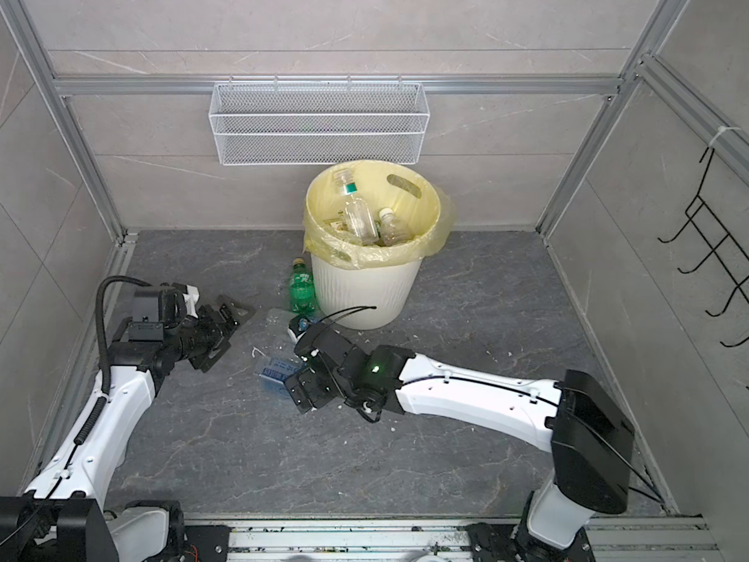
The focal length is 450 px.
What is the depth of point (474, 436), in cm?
87.8
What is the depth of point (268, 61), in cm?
91.4
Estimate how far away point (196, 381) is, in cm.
94.9
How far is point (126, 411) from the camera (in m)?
0.52
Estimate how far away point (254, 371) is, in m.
0.91
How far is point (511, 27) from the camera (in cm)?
86.5
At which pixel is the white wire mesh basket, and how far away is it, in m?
(238, 126), 0.908 m
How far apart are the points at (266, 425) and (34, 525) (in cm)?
49.6
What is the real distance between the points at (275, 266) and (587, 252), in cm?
77.2
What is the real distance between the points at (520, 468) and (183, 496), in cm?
62.6
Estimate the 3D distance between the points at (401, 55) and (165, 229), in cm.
75.0
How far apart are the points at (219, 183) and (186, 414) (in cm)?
56.5
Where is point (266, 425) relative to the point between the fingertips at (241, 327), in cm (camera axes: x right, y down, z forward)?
4.0, 20.4, 6.3
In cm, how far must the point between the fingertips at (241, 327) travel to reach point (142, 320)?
22.3
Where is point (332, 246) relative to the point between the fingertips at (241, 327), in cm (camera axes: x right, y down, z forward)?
16.7, -14.8, -2.9
